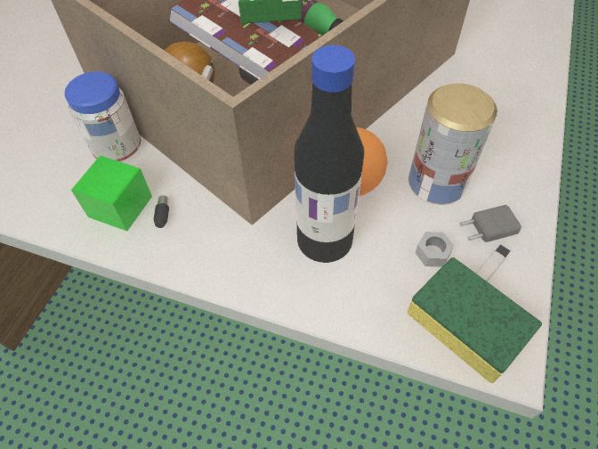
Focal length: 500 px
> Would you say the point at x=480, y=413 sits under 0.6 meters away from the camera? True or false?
False.
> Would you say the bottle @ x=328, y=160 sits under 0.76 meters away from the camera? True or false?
True.
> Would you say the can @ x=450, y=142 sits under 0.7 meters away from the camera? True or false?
True.
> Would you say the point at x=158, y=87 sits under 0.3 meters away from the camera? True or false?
False.
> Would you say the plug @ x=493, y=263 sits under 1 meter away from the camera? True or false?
True.
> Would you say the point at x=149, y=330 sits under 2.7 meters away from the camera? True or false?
True.
